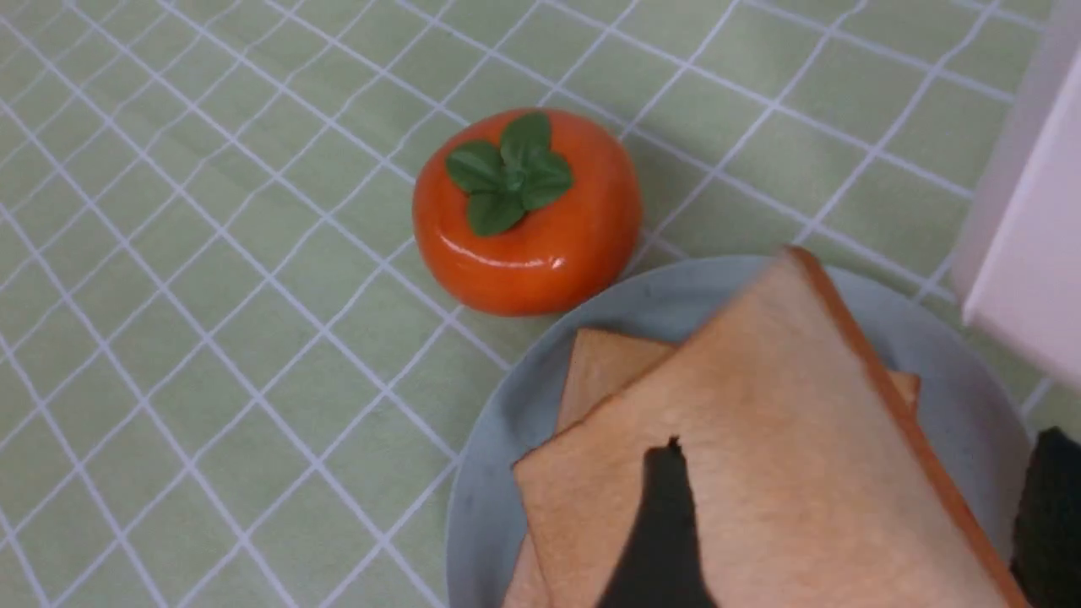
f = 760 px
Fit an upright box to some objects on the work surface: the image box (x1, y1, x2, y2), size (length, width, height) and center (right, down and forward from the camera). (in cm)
orange persimmon: [413, 108, 642, 316]; [8.2, 6.8, 6.1]; [-0.1, -2.9, 29.7] cm

